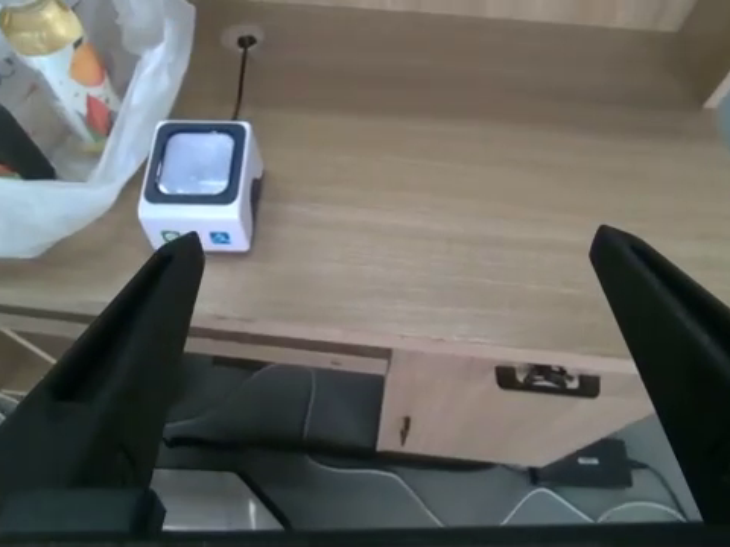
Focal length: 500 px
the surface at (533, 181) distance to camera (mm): 531
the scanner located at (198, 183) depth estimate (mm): 442
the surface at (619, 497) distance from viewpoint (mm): 1044
